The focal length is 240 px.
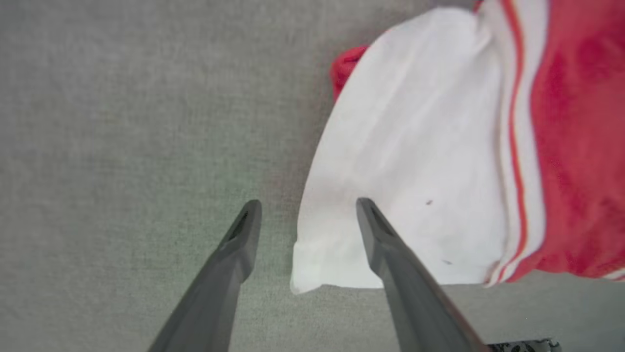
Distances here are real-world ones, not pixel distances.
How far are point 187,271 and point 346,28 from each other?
141 millimetres

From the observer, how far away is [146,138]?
104 millimetres

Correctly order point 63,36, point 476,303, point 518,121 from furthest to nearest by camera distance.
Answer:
point 476,303 → point 518,121 → point 63,36

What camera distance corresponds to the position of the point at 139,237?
0.378ft

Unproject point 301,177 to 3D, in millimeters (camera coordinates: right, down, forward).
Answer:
(-6, 4, 115)

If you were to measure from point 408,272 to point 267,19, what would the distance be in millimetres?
107

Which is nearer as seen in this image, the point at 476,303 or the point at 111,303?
the point at 111,303

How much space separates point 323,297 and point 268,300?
0.032m

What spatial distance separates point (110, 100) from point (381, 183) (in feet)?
0.411

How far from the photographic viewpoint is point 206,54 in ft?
0.326

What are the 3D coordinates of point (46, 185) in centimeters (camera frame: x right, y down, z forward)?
(-12.3, 0.7, 10.4)

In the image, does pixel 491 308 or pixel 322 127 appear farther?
pixel 491 308

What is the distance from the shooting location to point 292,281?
12.9 cm

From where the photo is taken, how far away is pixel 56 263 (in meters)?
0.114

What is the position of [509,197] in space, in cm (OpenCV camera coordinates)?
(10.4, 1.5, 12.5)

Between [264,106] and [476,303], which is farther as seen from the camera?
[476,303]

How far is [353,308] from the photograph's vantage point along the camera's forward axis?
0.472 feet

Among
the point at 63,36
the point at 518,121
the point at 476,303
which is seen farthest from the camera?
the point at 476,303

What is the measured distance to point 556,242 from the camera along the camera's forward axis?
0.447 ft

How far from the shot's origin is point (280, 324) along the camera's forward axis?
142mm

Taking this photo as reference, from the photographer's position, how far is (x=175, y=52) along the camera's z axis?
3.86 inches

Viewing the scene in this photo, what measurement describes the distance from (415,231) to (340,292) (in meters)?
0.056

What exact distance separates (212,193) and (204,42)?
0.216ft
